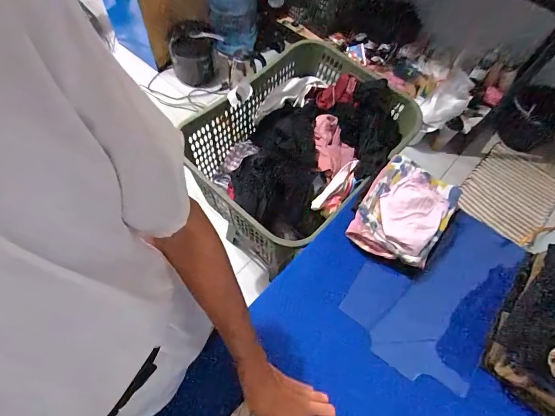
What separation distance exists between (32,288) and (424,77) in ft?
6.801

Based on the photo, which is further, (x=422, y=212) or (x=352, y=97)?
(x=352, y=97)

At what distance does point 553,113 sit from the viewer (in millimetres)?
1675

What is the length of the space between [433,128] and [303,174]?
102.4 centimetres

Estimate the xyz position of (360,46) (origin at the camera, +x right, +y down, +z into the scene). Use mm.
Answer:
(463, -914, 1897)

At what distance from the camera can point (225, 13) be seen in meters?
1.794

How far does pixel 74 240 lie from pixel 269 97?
86.9 cm

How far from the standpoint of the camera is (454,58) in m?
1.705

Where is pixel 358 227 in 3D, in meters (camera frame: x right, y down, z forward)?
(0.149, 0.036, 0.622)

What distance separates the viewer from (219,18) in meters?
1.814

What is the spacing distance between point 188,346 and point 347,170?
568 millimetres

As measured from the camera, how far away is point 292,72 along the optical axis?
1.024 meters

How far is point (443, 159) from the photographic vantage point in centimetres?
170.4

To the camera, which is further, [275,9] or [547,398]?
[275,9]

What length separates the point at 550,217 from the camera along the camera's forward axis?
1.673 meters

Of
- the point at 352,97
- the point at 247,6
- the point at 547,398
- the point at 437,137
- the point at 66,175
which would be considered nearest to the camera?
the point at 66,175

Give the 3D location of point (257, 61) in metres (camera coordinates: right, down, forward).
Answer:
(-0.110, -0.770, 1.738)

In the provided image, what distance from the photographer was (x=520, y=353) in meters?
0.523

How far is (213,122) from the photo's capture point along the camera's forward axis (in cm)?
88.4

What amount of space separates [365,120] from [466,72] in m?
1.124

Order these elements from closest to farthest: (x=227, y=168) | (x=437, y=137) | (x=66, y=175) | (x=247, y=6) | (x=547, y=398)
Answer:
(x=66, y=175), (x=547, y=398), (x=227, y=168), (x=437, y=137), (x=247, y=6)

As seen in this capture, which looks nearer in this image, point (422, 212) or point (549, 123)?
point (422, 212)

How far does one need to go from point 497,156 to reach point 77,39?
79.63 inches
